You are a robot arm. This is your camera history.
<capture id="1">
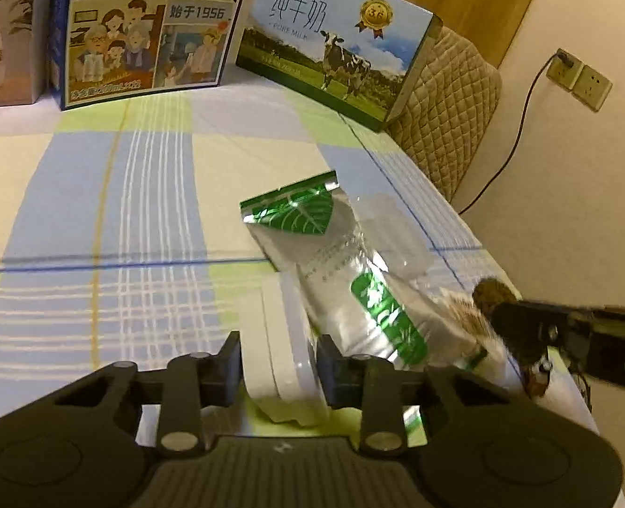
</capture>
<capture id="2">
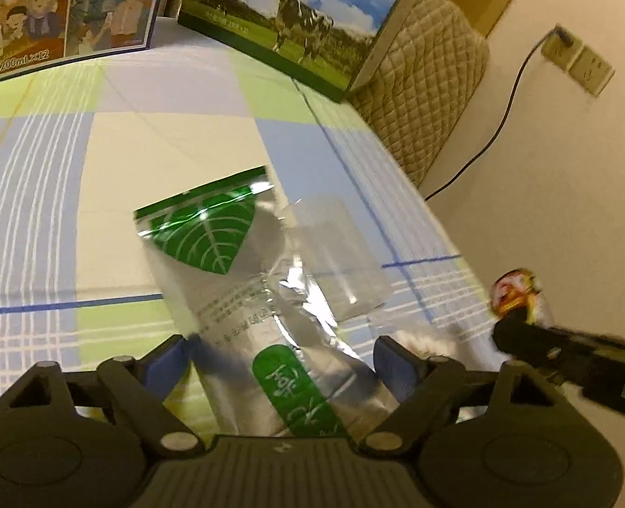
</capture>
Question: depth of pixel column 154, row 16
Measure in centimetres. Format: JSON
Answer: {"result_cm": 29.0}

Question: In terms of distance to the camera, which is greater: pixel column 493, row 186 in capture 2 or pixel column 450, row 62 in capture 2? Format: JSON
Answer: {"result": "pixel column 493, row 186 in capture 2"}

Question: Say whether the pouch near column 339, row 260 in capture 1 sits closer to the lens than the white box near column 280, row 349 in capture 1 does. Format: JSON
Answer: {"result": false}

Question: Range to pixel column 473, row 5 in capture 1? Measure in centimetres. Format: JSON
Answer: {"result_cm": 58.8}

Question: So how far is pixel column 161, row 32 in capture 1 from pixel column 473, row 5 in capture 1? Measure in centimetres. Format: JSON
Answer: {"result_cm": 68.9}

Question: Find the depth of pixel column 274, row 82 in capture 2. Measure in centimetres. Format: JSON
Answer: {"result_cm": 37.2}

